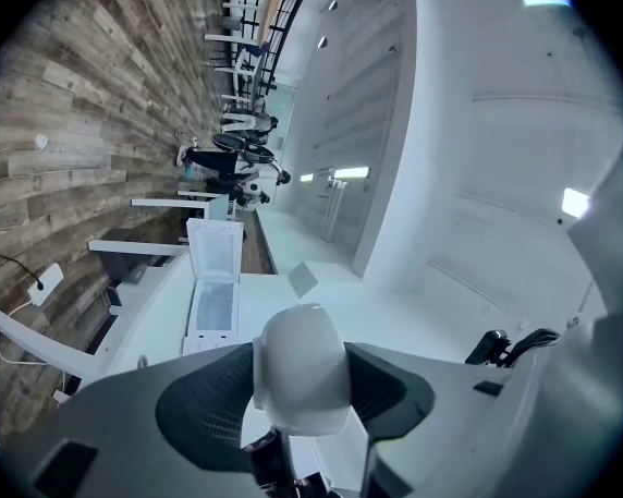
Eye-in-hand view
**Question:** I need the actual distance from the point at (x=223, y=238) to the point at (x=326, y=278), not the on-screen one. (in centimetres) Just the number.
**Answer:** 89.2

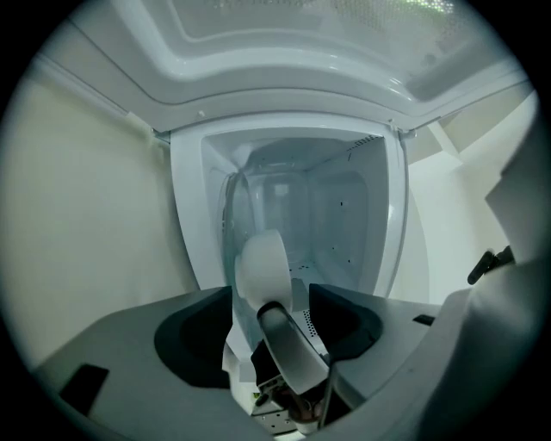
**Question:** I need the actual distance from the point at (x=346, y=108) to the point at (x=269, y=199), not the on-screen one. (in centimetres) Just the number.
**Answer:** 30.5

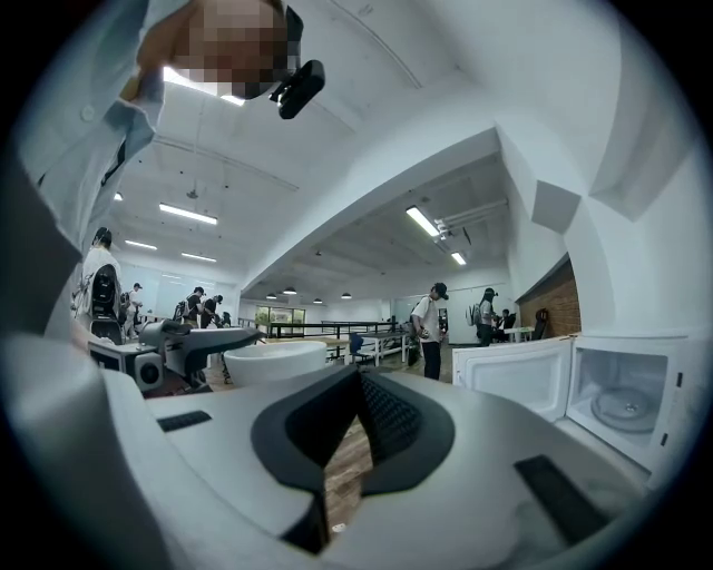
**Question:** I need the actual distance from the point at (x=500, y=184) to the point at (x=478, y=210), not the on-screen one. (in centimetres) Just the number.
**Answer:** 55.6

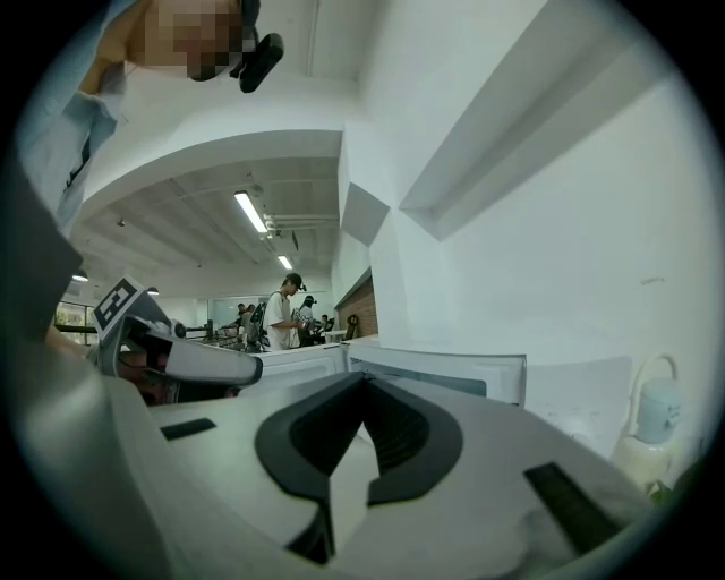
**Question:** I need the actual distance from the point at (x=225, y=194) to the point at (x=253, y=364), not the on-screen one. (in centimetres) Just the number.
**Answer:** 342.2

